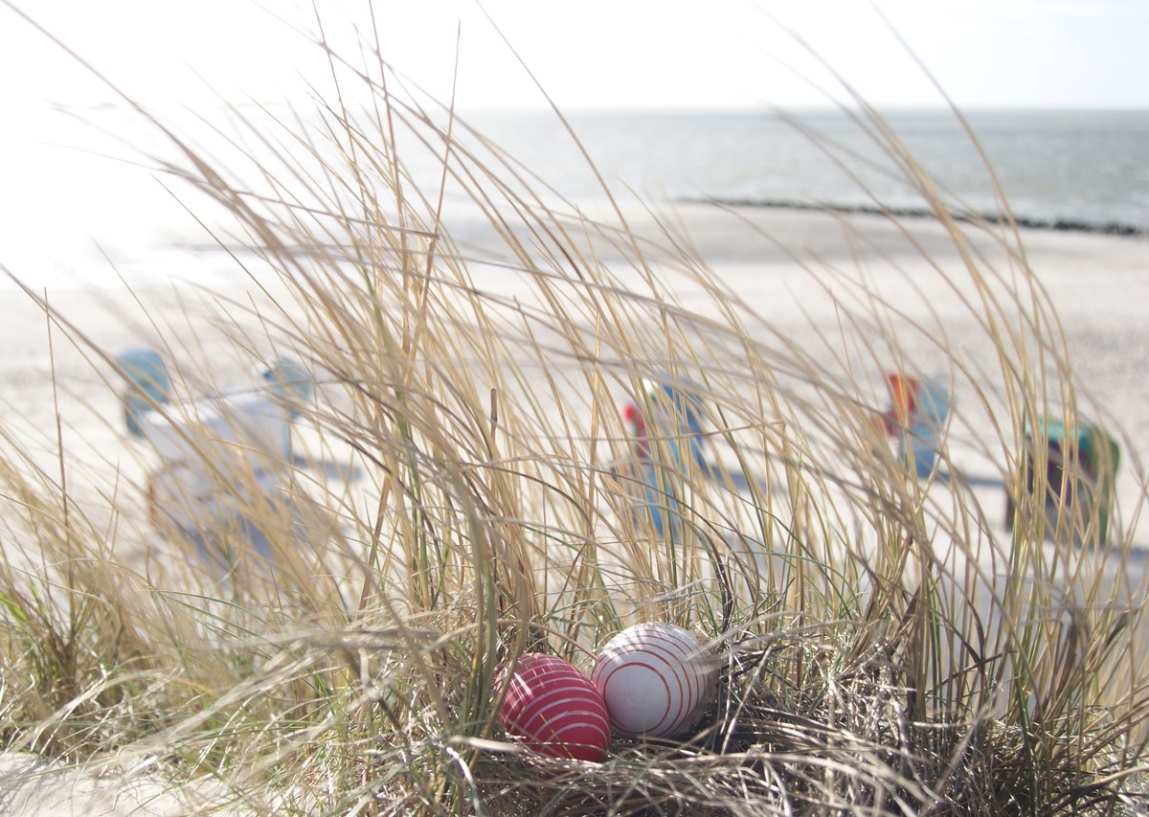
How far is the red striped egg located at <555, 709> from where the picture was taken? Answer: 61.7cm
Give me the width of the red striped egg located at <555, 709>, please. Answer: 3.9cm
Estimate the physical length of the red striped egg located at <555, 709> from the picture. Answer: 5.7cm
